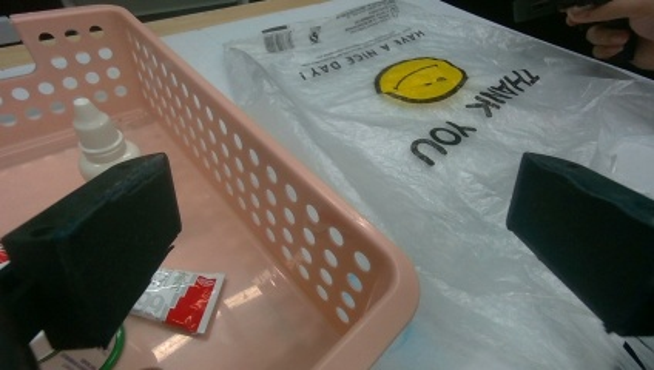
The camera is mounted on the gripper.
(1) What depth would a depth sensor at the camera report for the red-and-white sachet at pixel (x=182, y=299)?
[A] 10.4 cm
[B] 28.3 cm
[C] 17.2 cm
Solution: C
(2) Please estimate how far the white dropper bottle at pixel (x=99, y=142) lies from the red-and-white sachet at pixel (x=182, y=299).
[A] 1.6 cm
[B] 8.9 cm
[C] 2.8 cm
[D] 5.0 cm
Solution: B
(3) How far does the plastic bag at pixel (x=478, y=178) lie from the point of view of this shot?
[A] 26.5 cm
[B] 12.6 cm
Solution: A
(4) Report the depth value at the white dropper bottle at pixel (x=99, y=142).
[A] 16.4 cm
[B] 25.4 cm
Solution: A
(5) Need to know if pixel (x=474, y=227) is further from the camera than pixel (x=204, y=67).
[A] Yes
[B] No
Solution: B
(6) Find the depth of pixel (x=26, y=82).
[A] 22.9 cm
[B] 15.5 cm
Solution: A
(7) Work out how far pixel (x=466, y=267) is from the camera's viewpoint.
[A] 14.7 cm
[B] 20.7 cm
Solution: B
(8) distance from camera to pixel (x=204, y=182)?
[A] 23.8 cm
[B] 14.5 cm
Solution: A
